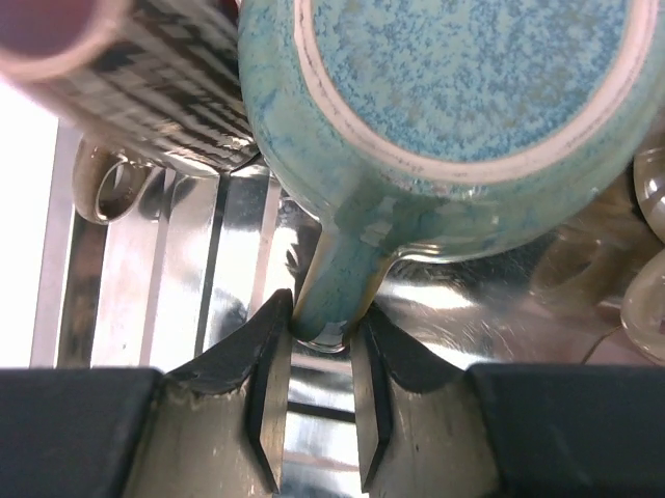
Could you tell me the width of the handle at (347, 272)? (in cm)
1.9 centimetres

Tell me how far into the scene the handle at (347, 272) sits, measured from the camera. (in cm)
10.5 centimetres

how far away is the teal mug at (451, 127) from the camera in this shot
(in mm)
76 millimetres

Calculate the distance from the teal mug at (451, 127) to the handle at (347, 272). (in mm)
45 millimetres

